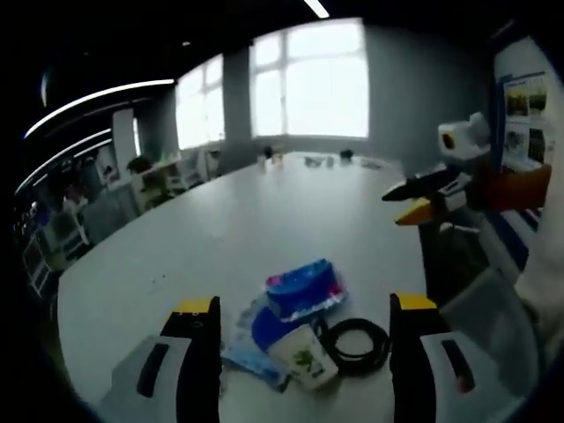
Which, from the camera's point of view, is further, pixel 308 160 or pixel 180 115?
pixel 180 115

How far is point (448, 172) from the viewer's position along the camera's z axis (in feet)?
0.695

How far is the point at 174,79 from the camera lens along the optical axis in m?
2.655

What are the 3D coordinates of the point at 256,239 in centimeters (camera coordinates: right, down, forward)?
(-12.7, 6.4, 53.2)

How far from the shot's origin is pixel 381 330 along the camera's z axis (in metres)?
0.258

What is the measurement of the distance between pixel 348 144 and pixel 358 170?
1.123 meters

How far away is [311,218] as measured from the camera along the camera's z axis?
628mm

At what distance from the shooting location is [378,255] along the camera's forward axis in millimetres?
446

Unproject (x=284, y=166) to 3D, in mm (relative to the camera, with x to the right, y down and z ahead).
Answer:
(-111, -366, 1325)

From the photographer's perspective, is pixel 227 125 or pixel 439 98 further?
pixel 227 125

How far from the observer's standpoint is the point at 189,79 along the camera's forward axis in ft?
8.649

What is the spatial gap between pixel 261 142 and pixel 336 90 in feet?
4.433

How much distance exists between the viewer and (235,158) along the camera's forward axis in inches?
117.47

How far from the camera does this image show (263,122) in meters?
2.524

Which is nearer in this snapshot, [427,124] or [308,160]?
[308,160]

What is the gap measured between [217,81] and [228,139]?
1.192 meters

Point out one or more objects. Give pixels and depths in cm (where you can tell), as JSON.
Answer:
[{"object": "coiled black cable", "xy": [357, 344]}, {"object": "blue packet", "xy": [304, 288], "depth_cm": 31.5}, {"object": "clear plastic bag", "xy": [250, 352]}, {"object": "white table", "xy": [263, 212], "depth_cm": 68.2}, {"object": "chair", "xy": [493, 308]}]

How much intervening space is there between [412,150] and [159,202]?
4242 mm
